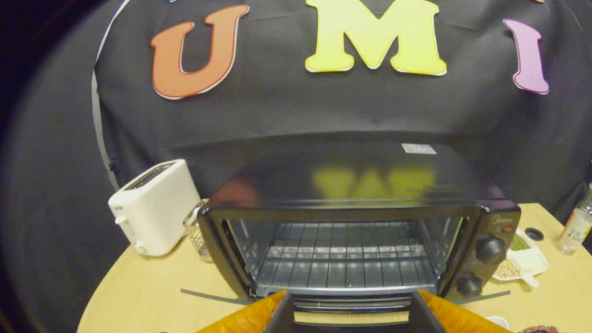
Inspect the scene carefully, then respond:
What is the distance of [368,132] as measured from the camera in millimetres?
560

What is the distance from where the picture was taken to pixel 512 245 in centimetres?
28.8

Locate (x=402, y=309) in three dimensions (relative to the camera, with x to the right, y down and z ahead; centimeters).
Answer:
(13.0, 21.1, 23.0)

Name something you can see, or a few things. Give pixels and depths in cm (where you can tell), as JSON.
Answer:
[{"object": "table", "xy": [582, 297]}, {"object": "white dish", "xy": [523, 260], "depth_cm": 24.2}]

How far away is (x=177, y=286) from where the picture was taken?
0.349 meters

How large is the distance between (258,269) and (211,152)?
0.438m

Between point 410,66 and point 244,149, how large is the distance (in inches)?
18.91

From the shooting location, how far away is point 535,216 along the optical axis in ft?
1.203

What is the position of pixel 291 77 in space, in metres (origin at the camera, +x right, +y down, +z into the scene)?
(-0.024, -0.253, 0.552)

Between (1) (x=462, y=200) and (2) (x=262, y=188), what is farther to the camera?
(2) (x=262, y=188)

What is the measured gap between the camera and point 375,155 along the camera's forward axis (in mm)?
321

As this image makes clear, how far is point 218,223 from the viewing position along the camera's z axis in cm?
23.2

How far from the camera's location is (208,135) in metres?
0.623

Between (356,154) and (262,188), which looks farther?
(356,154)

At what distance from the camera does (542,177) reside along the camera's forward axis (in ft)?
1.505

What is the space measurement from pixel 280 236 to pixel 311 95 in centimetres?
37.9

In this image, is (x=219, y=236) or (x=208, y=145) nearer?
(x=219, y=236)

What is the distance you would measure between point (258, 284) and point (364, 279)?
0.147m
